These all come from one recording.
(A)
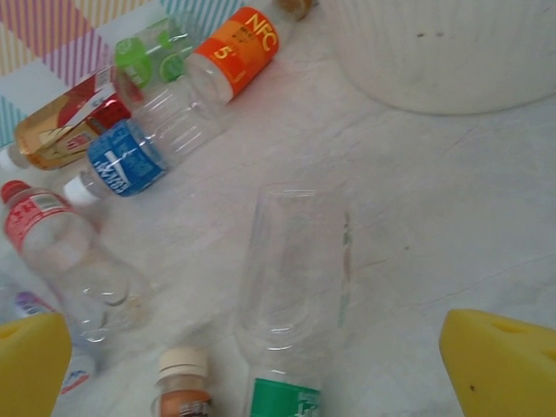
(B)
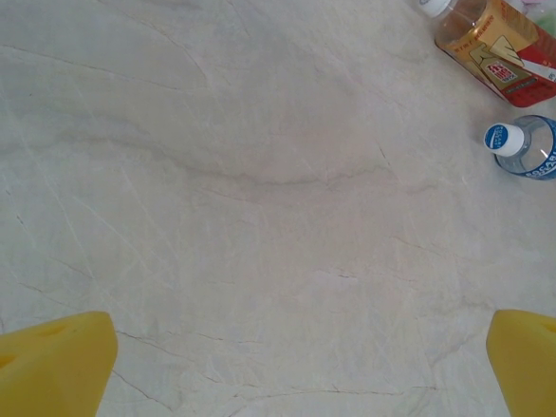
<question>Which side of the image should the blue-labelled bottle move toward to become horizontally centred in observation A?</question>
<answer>right</answer>
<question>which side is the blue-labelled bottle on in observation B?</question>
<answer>right</answer>
